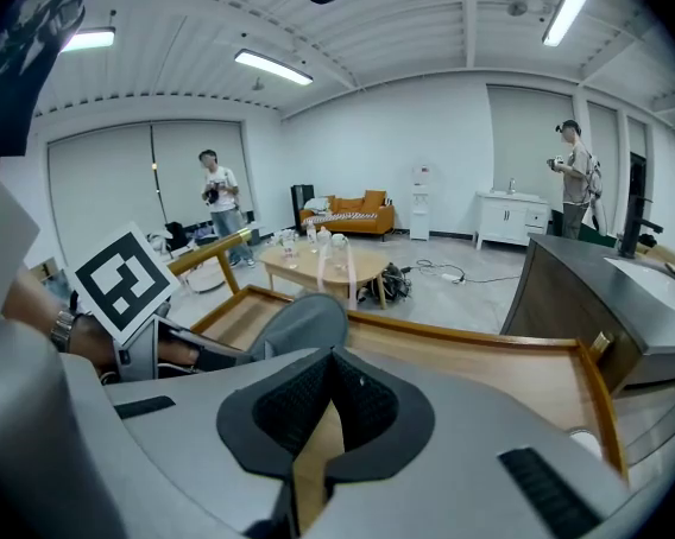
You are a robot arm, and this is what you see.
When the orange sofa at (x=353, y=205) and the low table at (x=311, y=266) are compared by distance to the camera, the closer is the low table.
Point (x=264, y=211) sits 3.50 meters from the camera.
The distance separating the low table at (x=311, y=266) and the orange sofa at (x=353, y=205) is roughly 2.45 meters.
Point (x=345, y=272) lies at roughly 0.93 meters from the camera.
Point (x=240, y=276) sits 2.06 meters from the camera.
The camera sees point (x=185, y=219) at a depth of 2.43 meters.
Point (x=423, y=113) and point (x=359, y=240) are 2.28 meters apart.
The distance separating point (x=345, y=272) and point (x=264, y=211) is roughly 3.25 meters.
